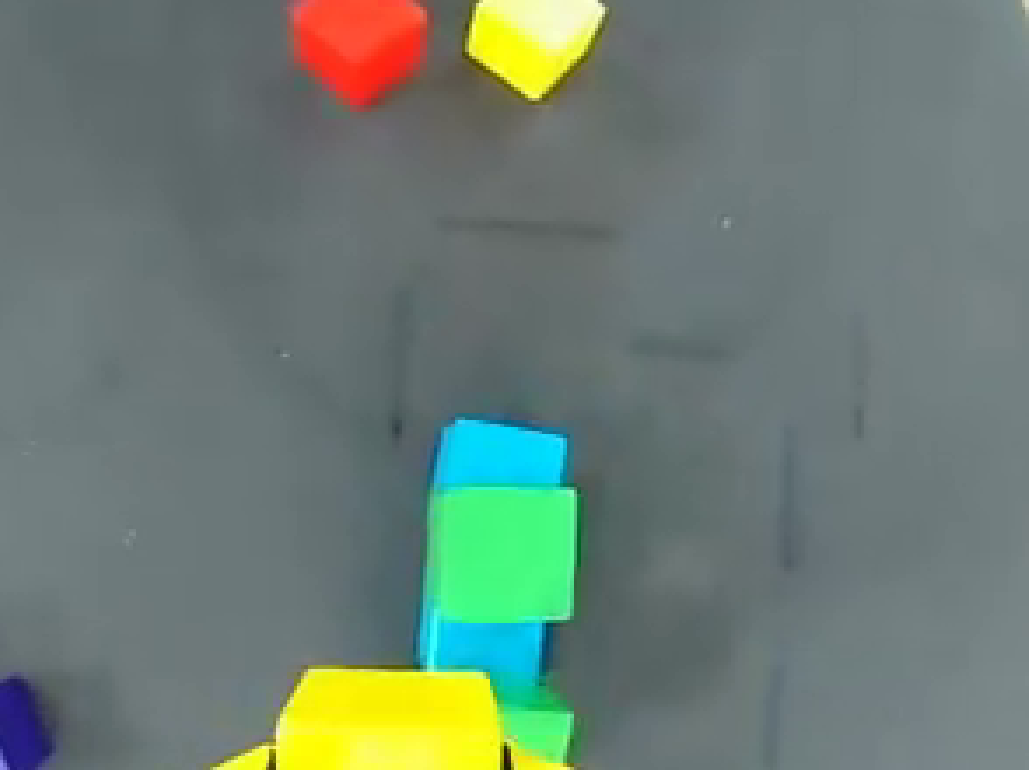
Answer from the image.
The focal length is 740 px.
### Looking at the frame, which way is the red cube at <358, 29> from the green cube at <505, 544>, up or down?
Options: up | down
up

### To drag the green cube at <505, 544> across to the yellow cube at <537, 22>, does it go up or down in the image?
Options: down | up
up

### In which direction, left or right, would the red cube at <358, 29> need to slide to be horizontally centred in this wrist-camera image?
Options: left | right
right

### Is the green cube at <505, 544> more than 60 mm wide from edge to edge?
Options: Yes | No
No

### Imagine someone sliding the red cube at <358, 29> over to the yellow cube at <537, 22>. Right or left, in the image?
Options: right | left
right

